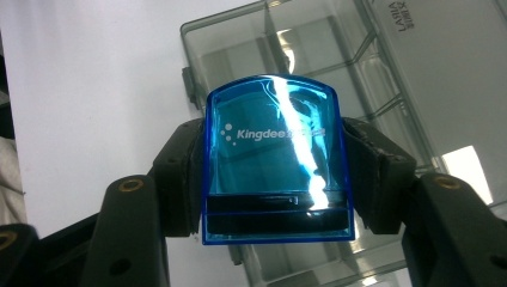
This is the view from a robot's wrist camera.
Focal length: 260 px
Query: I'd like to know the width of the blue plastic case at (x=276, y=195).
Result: The blue plastic case at (x=276, y=195): about 4.8 cm.
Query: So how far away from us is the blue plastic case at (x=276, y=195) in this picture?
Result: Close to 8.5 cm.
